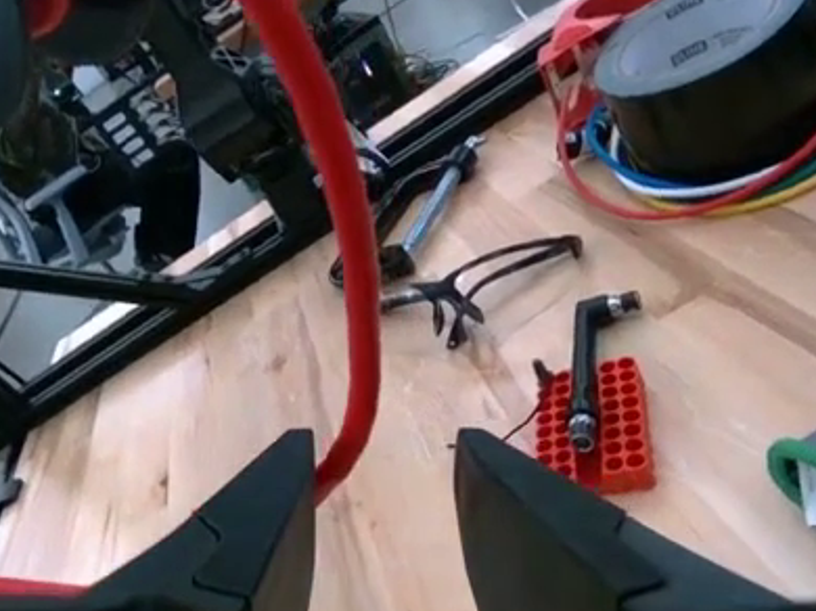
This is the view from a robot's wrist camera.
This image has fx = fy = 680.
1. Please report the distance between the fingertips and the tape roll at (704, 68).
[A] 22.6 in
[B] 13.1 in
[B]
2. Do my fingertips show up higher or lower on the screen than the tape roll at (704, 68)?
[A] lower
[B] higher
[A]
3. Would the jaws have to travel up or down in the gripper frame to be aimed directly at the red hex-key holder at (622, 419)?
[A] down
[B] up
[A]
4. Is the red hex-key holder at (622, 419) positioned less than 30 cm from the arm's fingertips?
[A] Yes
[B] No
[A]
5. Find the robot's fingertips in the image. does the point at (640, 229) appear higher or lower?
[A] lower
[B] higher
[B]
